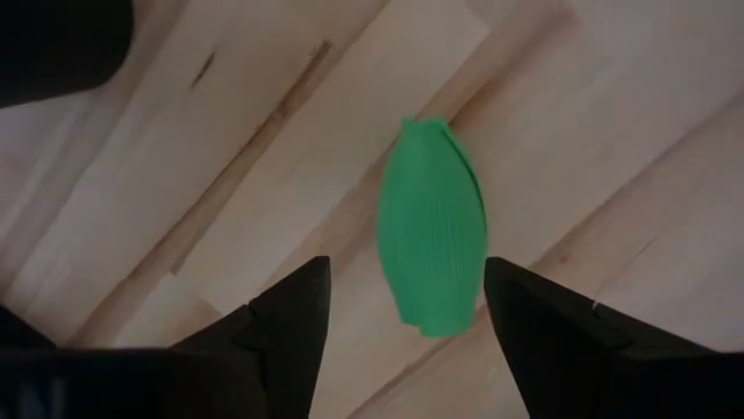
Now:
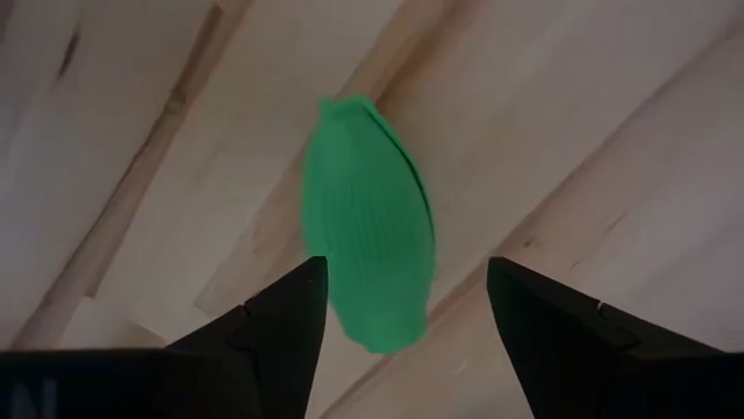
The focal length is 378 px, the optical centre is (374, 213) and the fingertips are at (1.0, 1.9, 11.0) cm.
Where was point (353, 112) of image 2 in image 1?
[431, 131]
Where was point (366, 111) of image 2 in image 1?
[442, 130]
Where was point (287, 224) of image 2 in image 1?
[356, 222]
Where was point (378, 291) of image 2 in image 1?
[437, 281]
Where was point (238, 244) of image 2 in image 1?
[310, 237]
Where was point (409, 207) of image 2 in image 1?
[471, 213]
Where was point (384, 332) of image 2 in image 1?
[437, 318]
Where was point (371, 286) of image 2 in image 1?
[432, 277]
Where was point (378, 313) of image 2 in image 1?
[435, 301]
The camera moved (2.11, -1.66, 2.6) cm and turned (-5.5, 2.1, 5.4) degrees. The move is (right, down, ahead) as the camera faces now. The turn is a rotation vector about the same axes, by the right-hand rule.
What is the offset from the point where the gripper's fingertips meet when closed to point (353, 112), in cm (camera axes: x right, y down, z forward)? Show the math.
In image 1: (431, 131)
Lens distortion: small
With the camera's turn undone = (431, 131) rotated by (5.5, -2.1, -5.4) degrees = (408, 88)
Disparity in x = 408 - 353 = 55 px
Pixels from centre = 408 - 374 = 34 px
Depth = (focal length × move right - pixels from centre × move ahead) / disparity = (378 × 2.11 - 34 × 2.6) / 55 = (797.58 - 88.4) / 55 = 709.18 / 55 = 12.9 cm
Right of the camera = (x - centre x) × depth / focal length = (353 - 374) × 12.9 / 378 = -0.7 cm
Down from the camera = (y - centre y) × depth / focal length = (112 - 213) × 12.9 / 378 = -3.4 cm
Offset = (right, down, depth) - fingertips = (-0.7, -3.4, 12.9) - (1.0, 1.9, 11.0) = (-1.7, -5.3, 1.9) cm
Would the fingertips close on that exact spot? no
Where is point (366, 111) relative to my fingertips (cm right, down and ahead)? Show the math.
In image 1: (442, 130)
Lens distortion: small
With the camera's turn undone = (442, 130) rotated by (5.5, -2.1, -5.4) degrees = (419, 86)
Disparity in x = 419 - 366 = 53 px
Pixels from centre = 419 - 374 = 45 px
Depth = (focal length × move right - pixels from centre × move ahead) / disparity = (378 × 2.11 - 45 × 2.6) / 53 = (797.58 - 117) / 53 = 680.58 / 53 = 12.8 cm
Right of the camera = (x - centre x) × depth / focal length = (366 - 374) × 12.8 / 378 = -0.3 cm
Down from the camera = (y - centre y) × depth / focal length = (111 - 213) × 12.8 / 378 = -3.5 cm
Offset = (right, down, depth) - fingertips = (-0.3, -3.5, 12.8) - (1.0, 1.9, 11.0) = (-1.3, -5.4, 1.8) cm
Would the fingertips close on that exact spot? no
